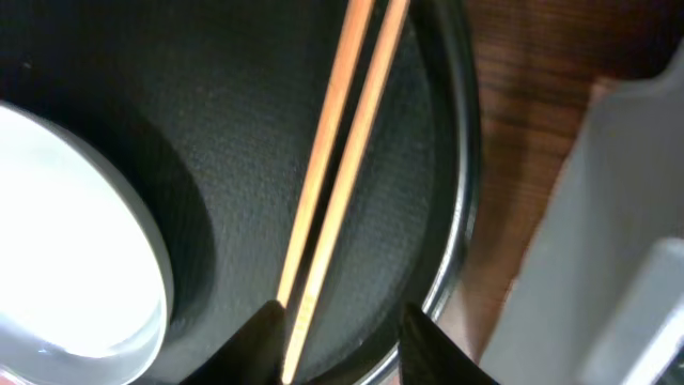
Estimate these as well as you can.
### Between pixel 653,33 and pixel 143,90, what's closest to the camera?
pixel 653,33

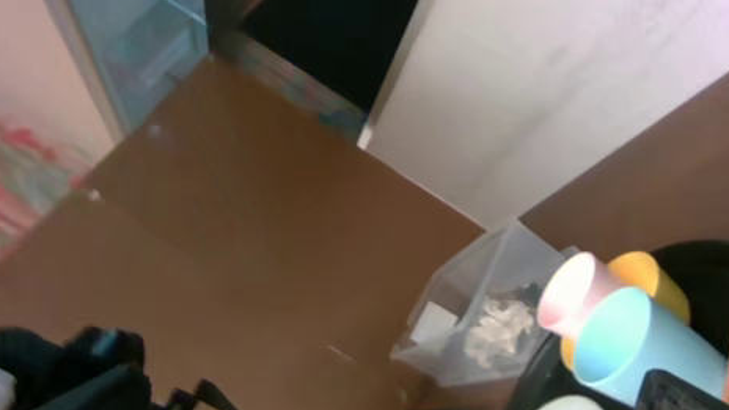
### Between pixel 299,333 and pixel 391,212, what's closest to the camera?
pixel 299,333

